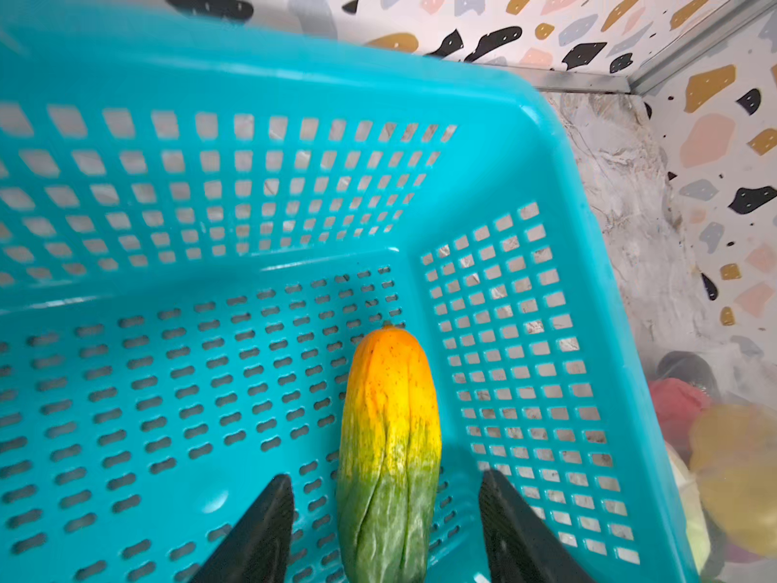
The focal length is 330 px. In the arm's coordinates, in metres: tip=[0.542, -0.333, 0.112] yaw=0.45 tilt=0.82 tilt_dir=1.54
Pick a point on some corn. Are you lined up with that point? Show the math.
Corn: at (390, 403)
Where the gripper would land, going straight down: (303, 449)
Gap right in the picture ~ 0.027 m
Gap up in the picture ~ 0.023 m
Picture right, in the arm's axes = (cos(yaw), sin(yaw)) = (cos(0.45), sin(0.45)) = (0.900, 0.435)
Picture up, in the arm's axes = (-sin(yaw), cos(yaw)) = (-0.435, 0.900)
Move = gap right * picture right + gap up * picture up = 0.027 * (0.900, 0.435) + 0.023 * (-0.435, 0.900) = (0.014, 0.032) m
Goal = tip + move = (0.542, -0.333) + (0.014, 0.032) = (0.556, -0.301) m
Distance to move = sqrt(0.014**2 + 0.032**2) = 0.035 m
Lined up (within 0.02 m)? 0.035 >= 0.02, so no
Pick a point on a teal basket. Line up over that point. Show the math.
Teal basket: at (505, 166)
Where the gripper would land, going straight down: (303, 449)
Gap right in the picture ~ 0.074 m
Gap up in the picture ~ 0.131 m
Picture right, in the arm's axes = (cos(yaw), sin(yaw)) = (cos(0.45), sin(0.45)) = (0.900, 0.435)
Picture up, in the arm's axes = (-sin(yaw), cos(yaw)) = (-0.435, 0.900)
Move = gap right * picture right + gap up * picture up = 0.074 * (0.900, 0.435) + 0.131 * (-0.435, 0.900) = (0.010, 0.150) m
Goal = tip + move = (0.542, -0.333) + (0.010, 0.150) = (0.552, -0.183) m
Distance to move = sqrt(0.010**2 + 0.150**2) = 0.150 m
Lined up before moving (within 0.02 m)? 0.150 >= 0.02, so no
